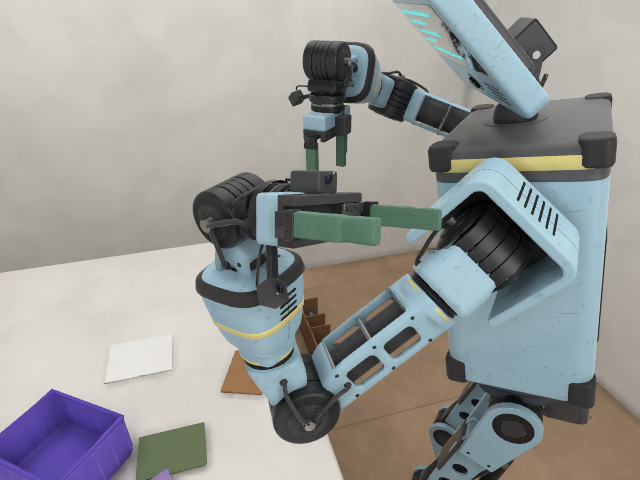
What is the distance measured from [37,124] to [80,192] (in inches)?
14.62

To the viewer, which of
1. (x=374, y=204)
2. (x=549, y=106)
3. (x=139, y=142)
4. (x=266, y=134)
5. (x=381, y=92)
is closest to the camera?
(x=374, y=204)

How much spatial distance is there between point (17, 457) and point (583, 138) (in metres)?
1.139

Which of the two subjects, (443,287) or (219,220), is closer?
(219,220)

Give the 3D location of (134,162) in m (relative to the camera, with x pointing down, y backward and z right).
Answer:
(-0.401, -2.301, -0.960)

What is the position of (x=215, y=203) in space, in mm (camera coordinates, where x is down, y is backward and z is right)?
(-38, -465, -109)

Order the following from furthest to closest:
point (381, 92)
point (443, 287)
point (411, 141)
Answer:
point (411, 141)
point (381, 92)
point (443, 287)

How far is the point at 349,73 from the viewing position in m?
0.806

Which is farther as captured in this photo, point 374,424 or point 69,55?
point 69,55

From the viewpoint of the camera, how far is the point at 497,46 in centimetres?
56.2

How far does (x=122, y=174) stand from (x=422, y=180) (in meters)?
1.766

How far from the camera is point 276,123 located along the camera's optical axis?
2414 mm

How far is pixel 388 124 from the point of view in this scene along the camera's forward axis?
2.600 m

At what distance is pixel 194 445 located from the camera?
36.08 inches

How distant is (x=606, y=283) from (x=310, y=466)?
1.632 m

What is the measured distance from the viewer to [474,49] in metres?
0.564

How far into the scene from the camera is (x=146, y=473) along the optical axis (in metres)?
0.864

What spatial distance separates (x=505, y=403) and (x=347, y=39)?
2.003 metres

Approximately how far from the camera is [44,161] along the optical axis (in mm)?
2181

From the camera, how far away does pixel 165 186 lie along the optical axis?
94.61 inches

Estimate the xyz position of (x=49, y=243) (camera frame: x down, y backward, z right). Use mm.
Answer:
(19, -2370, -1442)

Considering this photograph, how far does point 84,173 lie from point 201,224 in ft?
6.896
